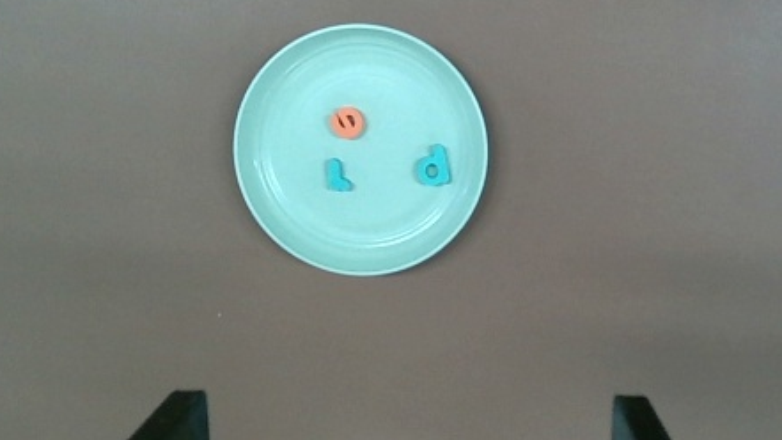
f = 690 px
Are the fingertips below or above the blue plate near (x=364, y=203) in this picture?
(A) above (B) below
B
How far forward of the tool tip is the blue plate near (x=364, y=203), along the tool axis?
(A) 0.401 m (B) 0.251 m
A
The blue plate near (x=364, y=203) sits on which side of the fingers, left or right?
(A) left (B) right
A
